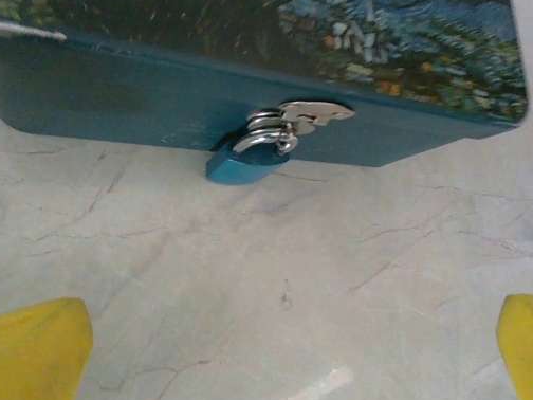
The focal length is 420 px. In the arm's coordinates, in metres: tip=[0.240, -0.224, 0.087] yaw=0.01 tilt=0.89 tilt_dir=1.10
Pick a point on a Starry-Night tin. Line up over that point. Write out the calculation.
Starry-Night tin: at (275, 13)
Where the gripper would land: (197, 310)
Error right in the picture ≈ -0.009 m (as if seen from straight overhead; perspective puts the point's pixel right of the landing spot)
Error up in the picture ≈ 0.071 m
Picture right, in the arm's axes = (cos(yaw), sin(yaw)) = (cos(0.01), sin(0.01)) = (1.000, 0.010)
Picture up, in the arm's axes = (-sin(yaw), cos(yaw)) = (-0.010, 1.000)
Move = error right × picture right + error up × picture up = -0.009 × (1.000, 0.010) + 0.071 × (-0.010, 1.000) = (-0.010, 0.071) m
Target = tip + move = (0.240, -0.224) + (-0.010, 0.071) = (0.230, -0.153) m
Distance to move = √((-0.010)² + 0.071²) = 0.072 m
Lined up already (within 0.02 m)? 0.072 ≥ 0.02, so no
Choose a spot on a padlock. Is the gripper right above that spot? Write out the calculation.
Padlock: at (243, 164)
Where the gripper would land: (197, 310)
Error right in the picture ≈ 0.004 m
Error up in the picture ≈ 0.048 m
Picture right, in the arm's axes = (cos(yaw), sin(yaw)) = (cos(0.01), sin(0.01)) = (1.000, 0.010)
Picture up, in the arm's axes = (-sin(yaw), cos(yaw)) = (-0.010, 1.000)
Move = error right × picture right + error up × picture up = 0.004 × (1.000, 0.010) + 0.048 × (-0.010, 1.000) = (0.004, 0.048) m
Target = tip + move = (0.240, -0.224) + (0.004, 0.048) = (0.244, -0.176) m
Distance to move = √(0.004² + 0.048²) = 0.048 m
Lined up (within 0.02 m)? 0.048 ≥ 0.02, so no
